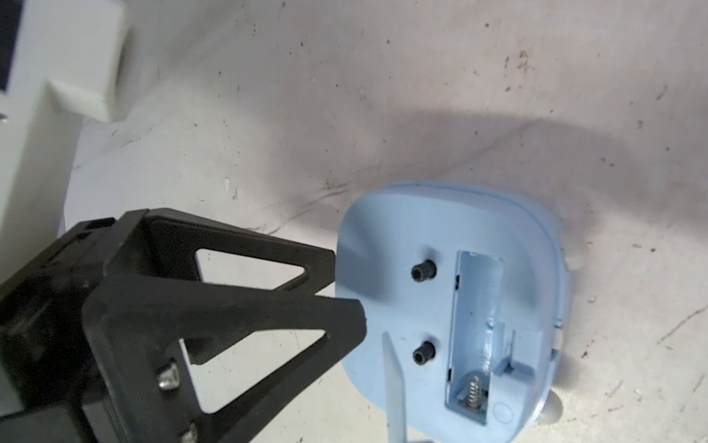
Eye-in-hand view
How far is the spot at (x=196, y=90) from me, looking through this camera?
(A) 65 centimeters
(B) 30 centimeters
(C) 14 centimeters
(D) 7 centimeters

B

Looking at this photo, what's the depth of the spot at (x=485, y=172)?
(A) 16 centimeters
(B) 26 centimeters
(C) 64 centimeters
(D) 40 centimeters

A

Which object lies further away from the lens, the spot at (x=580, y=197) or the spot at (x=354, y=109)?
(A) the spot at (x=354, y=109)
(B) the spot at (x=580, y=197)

A

